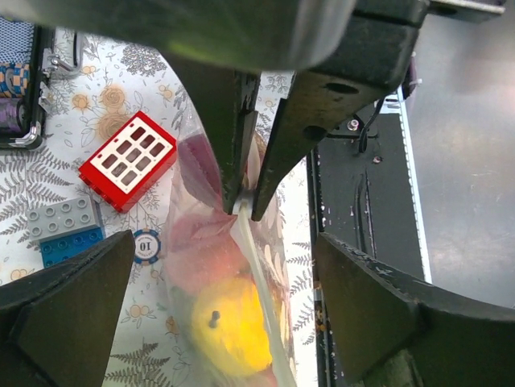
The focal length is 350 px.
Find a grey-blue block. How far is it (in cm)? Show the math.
Location: (57, 221)
Edge pixels: (27, 228), (97, 210)
Span in the image = sqrt((97 - 27)^2 + (228 - 210)^2) = 72 px
Real span: about 6.9 cm
Depth = focal length * real span / span in the image = 350 * 6.9 / 72 = 33.5 cm
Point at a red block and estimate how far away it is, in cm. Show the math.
Location: (130, 161)
Edge pixels: (99, 194), (162, 128)
Span in the image = sqrt((162 - 99)^2 + (194 - 128)^2) = 91 px
Real span: about 9.9 cm
Depth = focal length * real span / span in the image = 350 * 9.9 / 91 = 38.1 cm
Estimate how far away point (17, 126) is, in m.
0.37
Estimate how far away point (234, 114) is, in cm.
11.0
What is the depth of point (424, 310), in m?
0.07
